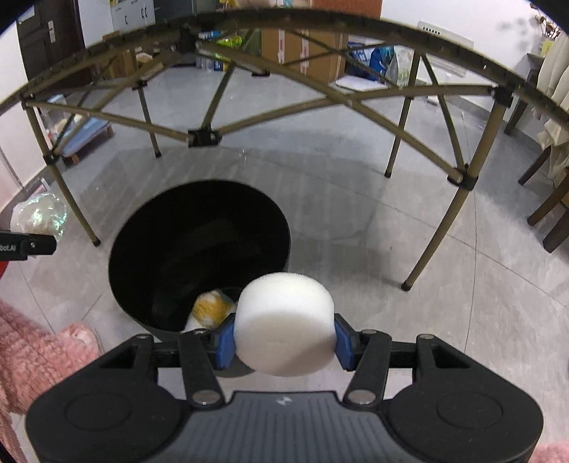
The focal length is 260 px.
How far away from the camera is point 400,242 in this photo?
0.643 m

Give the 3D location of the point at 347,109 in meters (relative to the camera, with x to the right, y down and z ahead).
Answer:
(0.303, -0.727, 1.136)

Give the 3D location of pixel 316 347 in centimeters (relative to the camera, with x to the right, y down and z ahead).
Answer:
(1.4, 4.3, 11.9)

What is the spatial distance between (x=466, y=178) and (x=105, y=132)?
1.528 meters

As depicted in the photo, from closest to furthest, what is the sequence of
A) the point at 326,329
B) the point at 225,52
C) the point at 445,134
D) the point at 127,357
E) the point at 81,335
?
1. the point at 127,357
2. the point at 326,329
3. the point at 225,52
4. the point at 81,335
5. the point at 445,134

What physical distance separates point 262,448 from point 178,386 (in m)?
0.478

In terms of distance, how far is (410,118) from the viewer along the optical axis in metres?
1.163

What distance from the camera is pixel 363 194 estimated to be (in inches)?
29.33

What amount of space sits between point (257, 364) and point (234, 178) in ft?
2.361

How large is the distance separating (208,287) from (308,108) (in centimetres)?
38.0

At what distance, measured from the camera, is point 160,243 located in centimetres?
36.3

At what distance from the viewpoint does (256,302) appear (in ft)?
0.387

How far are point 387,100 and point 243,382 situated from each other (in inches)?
63.14

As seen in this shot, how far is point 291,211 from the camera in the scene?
69.0 cm

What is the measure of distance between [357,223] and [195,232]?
0.431 meters

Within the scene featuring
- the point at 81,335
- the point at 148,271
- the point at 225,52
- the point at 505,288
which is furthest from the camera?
the point at 505,288

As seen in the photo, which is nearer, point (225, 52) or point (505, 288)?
point (225, 52)

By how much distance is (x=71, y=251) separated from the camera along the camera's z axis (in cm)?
59.6

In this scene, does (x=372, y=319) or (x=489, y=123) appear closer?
(x=489, y=123)

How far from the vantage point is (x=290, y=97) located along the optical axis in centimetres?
120.6

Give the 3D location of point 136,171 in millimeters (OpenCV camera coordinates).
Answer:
(-539, -306, 807)

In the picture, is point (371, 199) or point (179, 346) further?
point (371, 199)

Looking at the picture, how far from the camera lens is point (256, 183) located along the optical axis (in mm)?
757
